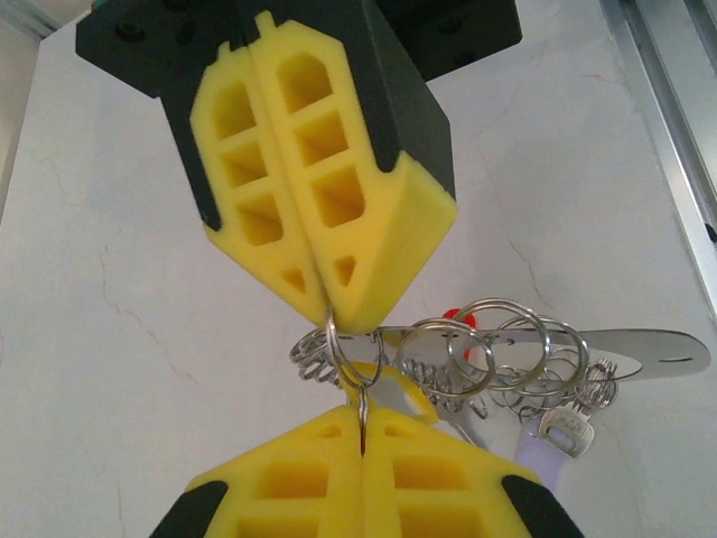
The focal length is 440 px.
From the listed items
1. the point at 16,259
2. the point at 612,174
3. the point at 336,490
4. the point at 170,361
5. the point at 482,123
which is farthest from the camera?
the point at 16,259

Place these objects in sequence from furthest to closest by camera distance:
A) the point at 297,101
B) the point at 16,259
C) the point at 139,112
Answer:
the point at 16,259, the point at 139,112, the point at 297,101

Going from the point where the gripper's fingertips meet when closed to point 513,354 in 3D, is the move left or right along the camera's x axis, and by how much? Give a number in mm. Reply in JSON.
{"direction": "right", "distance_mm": 88}

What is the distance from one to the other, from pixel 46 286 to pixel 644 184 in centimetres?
56.2

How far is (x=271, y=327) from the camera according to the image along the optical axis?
1.083ft

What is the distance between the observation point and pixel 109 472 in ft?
1.192

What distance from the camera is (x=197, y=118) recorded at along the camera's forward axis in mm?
97

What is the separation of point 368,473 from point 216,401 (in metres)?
0.299

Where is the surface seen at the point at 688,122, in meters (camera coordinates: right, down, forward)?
(0.182, -0.081, 0.241)

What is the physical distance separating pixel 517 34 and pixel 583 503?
216 mm

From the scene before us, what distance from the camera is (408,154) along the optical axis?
80 mm

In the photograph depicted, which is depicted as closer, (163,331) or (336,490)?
(336,490)

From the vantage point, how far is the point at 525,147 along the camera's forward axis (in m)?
0.280

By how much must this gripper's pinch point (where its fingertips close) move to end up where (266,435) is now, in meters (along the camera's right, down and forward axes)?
(-0.067, 0.082, 0.213)

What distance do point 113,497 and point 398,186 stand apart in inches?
15.63

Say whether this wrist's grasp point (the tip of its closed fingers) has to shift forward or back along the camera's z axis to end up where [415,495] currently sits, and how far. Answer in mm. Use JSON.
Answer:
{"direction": "back", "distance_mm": 34}

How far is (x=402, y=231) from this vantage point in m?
0.086

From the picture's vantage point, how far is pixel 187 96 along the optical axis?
97 mm

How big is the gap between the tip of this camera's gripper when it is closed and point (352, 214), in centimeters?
4.7

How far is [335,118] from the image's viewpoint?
3.30 inches

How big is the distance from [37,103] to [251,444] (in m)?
0.609

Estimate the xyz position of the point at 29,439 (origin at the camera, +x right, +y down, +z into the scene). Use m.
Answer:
(-0.319, 0.166, 0.422)

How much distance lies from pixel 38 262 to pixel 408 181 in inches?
22.33

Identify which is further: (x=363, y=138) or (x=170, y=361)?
(x=170, y=361)

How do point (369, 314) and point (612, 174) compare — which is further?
point (612, 174)

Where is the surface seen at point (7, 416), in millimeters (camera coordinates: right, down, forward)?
(-361, 152, 448)

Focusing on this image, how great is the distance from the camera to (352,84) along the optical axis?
8.0 centimetres
